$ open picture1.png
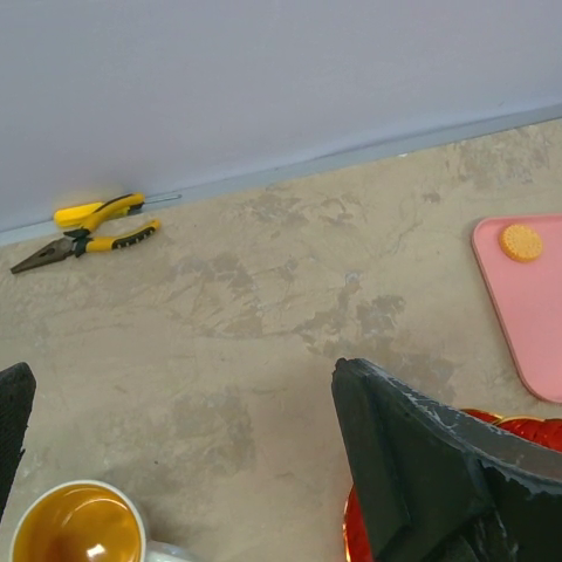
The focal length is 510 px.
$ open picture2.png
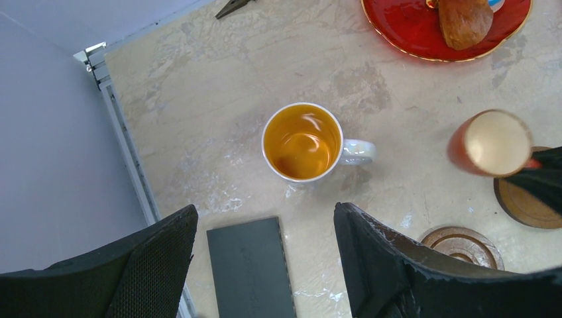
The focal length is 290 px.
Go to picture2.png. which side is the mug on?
right
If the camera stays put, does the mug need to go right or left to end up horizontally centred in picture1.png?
right
